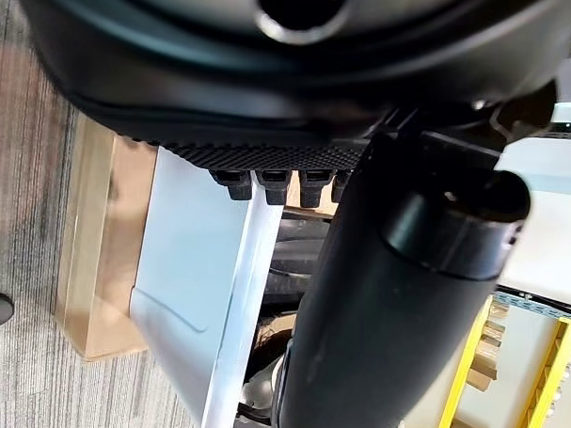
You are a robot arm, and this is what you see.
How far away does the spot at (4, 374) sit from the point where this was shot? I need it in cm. 51.2 cm.
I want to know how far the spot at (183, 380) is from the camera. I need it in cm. Looks like 31.0 cm.
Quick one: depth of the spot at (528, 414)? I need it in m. About 1.083 m.
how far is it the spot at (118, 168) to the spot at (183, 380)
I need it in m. Estimated: 0.297 m.
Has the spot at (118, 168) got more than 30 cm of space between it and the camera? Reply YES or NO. YES
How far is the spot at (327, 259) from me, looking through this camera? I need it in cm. 6.5 cm or so.
